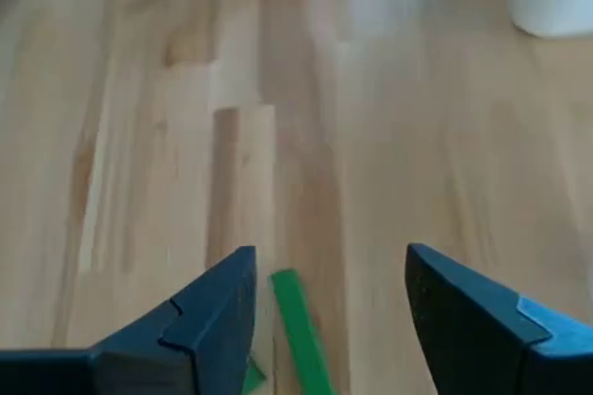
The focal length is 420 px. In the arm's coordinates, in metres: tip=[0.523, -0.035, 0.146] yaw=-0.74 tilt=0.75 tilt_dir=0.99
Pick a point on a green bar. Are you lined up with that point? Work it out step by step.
Green bar: pixel (303, 337)
Going straight down, the gripper lands at: (350, 316)
Offset right in the picture ≈ -0.027 m
Offset up in the picture ≈ -0.012 m
Picture right, in the arm's axes = (cos(yaw), sin(yaw)) = (cos(-0.74), sin(-0.74)) = (0.738, -0.674)
Picture up, in the arm's axes = (-sin(yaw), cos(yaw)) = (0.674, 0.738)
Move = offset right * picture right + offset up * picture up = -0.027 * (0.738, -0.674) + (-0.012) * (0.674, 0.738) = (-0.028, 0.009) m
Target = tip + move = (0.523, -0.035) + (-0.028, 0.009) = (0.495, -0.026) m
Length of the move = sqrt((-0.028)^2 + 0.009^2) = 0.029 m
Lined up (within 0.02 m)? 0.029 >= 0.02, so no
